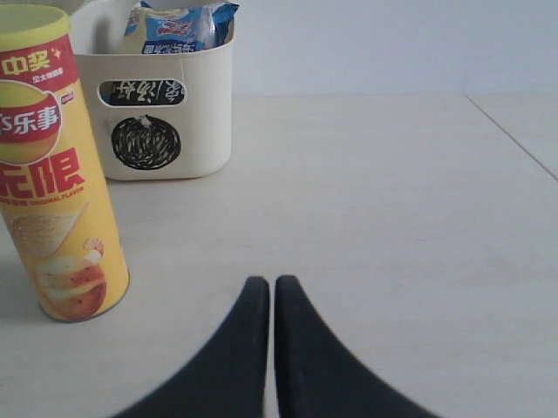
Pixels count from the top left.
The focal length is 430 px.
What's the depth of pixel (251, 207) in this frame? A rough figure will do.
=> 43 cm.
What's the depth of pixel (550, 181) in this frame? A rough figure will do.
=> 48 cm.
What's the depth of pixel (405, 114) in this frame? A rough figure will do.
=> 61 cm.
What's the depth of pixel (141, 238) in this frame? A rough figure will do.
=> 39 cm.
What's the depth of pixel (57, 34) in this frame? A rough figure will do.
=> 22 cm.
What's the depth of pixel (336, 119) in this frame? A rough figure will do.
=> 60 cm.
